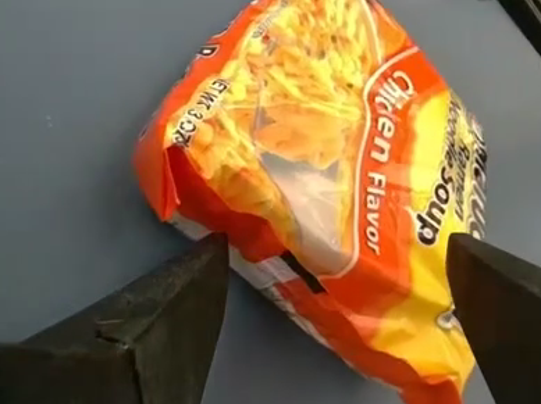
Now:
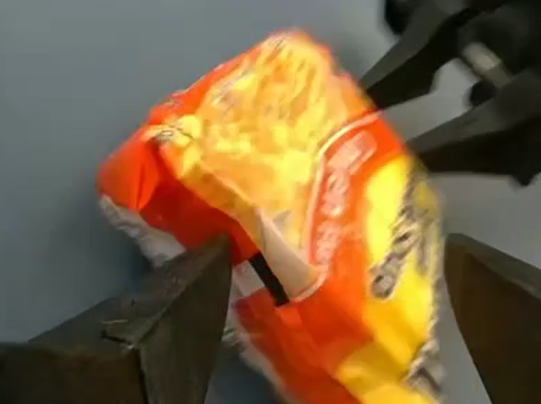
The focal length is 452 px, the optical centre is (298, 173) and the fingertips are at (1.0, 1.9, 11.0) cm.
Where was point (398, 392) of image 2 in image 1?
[437, 333]
